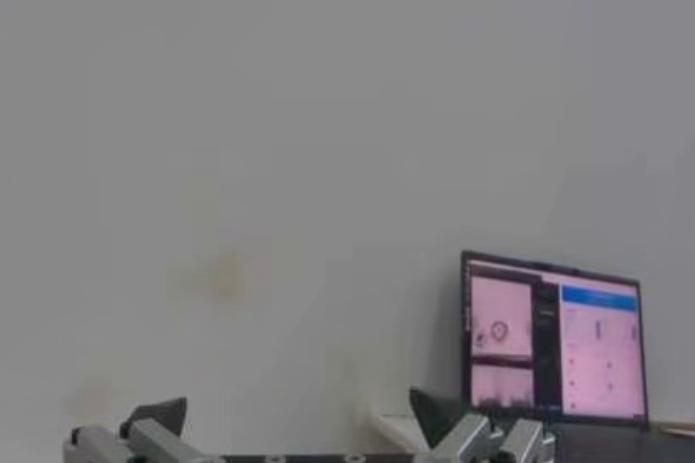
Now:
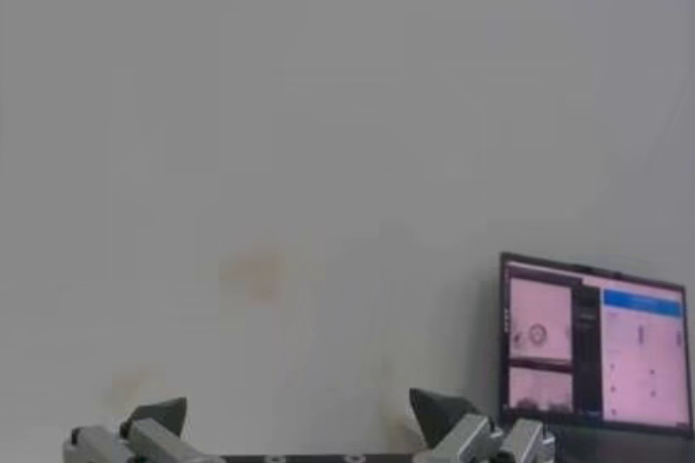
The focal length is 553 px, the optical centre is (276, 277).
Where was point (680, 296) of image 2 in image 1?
[635, 291]
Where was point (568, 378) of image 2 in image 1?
[529, 374]
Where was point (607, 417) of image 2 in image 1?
[566, 410]
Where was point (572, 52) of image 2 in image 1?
[528, 54]
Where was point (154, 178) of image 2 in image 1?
[112, 181]
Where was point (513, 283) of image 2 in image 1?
[474, 281]
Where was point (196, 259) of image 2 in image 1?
[157, 263]
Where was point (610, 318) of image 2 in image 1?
[569, 314]
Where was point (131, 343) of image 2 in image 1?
[91, 350]
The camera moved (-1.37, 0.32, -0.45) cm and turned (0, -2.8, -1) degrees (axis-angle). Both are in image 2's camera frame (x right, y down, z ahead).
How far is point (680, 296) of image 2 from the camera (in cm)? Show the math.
In image 1: (635, 291)
Lens distortion: small
Without the rotation = (635, 291) rotated by (0, 2.8, 1) degrees = (674, 298)
Parallax in x = 674 - 680 = -6 px, too small to triangulate
Estimated depth ≈ 87.1 cm
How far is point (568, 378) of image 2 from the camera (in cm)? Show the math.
In image 1: (529, 374)
Lens distortion: small
Without the rotation = (529, 374) rotated by (0, 2.8, 1) degrees = (561, 381)
Parallax in x = 561 - 568 = -7 px, too small to triangulate
Estimated depth ≈ 77.9 cm
